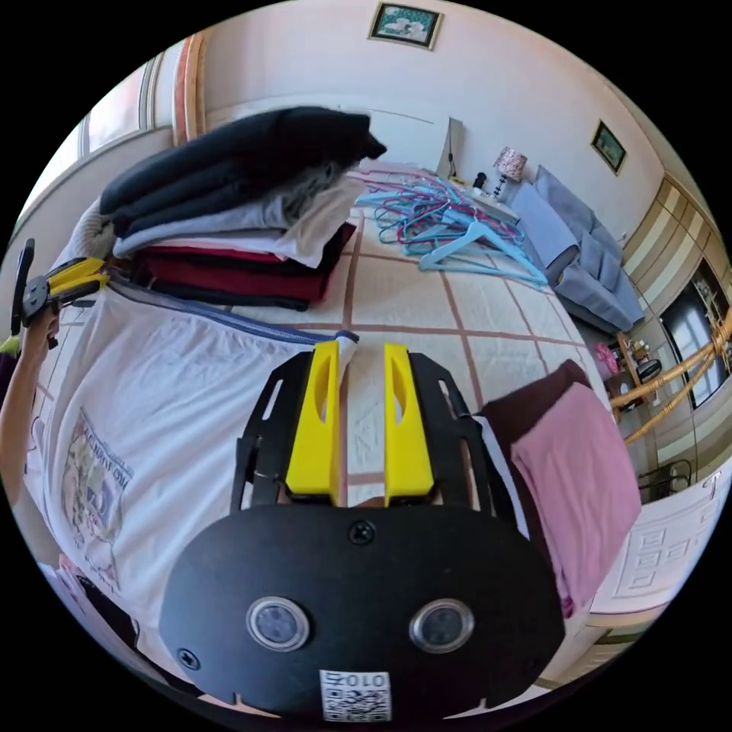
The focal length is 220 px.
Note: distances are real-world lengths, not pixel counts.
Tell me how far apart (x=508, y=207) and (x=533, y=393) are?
1.918m

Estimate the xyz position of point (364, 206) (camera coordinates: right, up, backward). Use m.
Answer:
(-0.003, 0.480, -0.511)

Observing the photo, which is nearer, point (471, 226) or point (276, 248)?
point (276, 248)

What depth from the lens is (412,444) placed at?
71mm

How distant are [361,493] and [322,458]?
0.155 m

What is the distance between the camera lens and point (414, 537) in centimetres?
4.4

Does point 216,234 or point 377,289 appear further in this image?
point 377,289

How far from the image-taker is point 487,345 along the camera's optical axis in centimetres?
31.4

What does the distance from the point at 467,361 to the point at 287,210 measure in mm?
285

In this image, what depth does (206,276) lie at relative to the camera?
228 millimetres

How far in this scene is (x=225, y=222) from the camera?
139 millimetres

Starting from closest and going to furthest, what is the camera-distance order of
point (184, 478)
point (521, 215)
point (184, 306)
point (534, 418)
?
point (184, 478), point (534, 418), point (184, 306), point (521, 215)

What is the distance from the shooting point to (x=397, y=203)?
472 mm

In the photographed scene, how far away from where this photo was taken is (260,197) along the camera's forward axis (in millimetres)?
127

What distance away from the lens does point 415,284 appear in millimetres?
361

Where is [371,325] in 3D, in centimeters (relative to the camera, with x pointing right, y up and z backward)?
(0.8, 6.6, -29.5)

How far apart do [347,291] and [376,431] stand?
0.218 m

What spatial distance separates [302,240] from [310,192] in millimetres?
55

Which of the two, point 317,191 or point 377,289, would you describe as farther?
point 377,289

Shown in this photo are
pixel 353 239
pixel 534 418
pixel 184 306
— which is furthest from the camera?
pixel 353 239

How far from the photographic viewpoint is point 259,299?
0.257 metres

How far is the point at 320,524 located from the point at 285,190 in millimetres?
220

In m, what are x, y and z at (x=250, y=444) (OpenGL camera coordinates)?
(-0.042, -0.026, -0.070)
